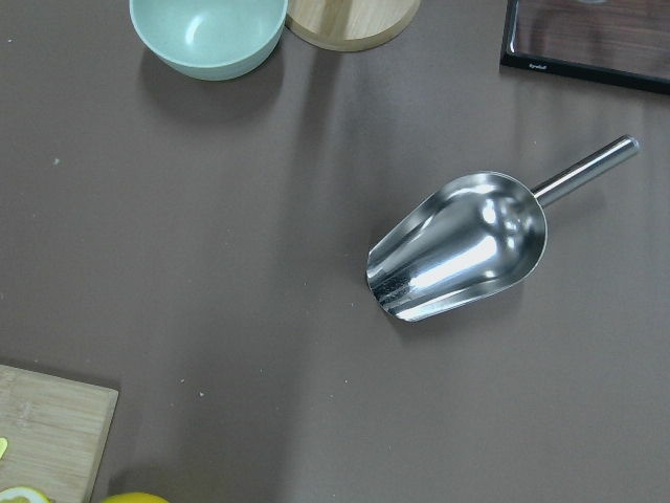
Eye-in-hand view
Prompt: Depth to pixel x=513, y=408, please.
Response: Maybe 0.396 m.

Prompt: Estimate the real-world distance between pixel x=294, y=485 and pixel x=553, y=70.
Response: Around 0.433 m.

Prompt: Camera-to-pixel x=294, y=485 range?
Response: 0.381 m or so.

